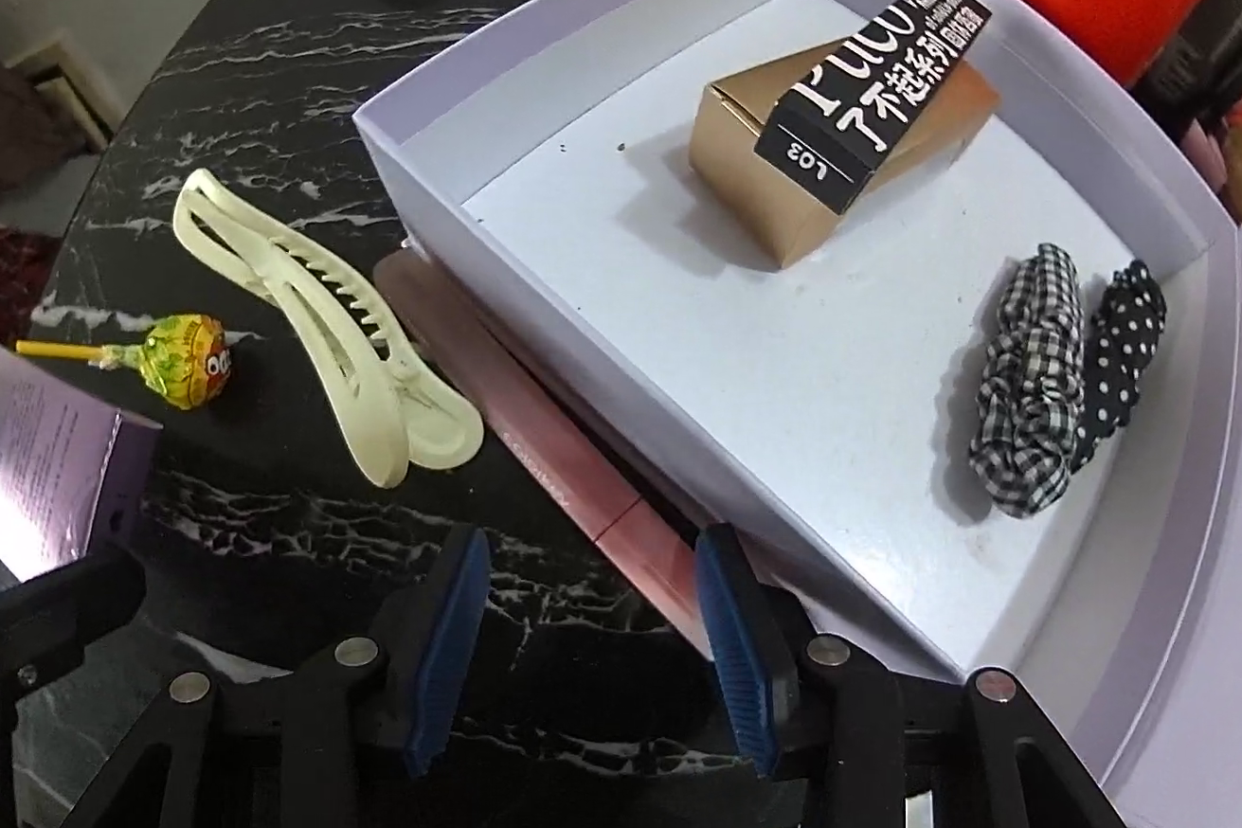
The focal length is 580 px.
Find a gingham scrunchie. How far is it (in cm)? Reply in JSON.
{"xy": [1022, 390], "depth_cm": 12.3}
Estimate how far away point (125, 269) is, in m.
0.164
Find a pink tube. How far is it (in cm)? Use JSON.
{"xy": [594, 506], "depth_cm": 12.9}
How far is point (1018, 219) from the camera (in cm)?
17.0
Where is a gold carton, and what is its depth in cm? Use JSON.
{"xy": [794, 164], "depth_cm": 11.5}
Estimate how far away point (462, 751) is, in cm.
12.1
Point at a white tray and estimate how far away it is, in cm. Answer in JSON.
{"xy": [604, 354], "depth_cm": 9.5}
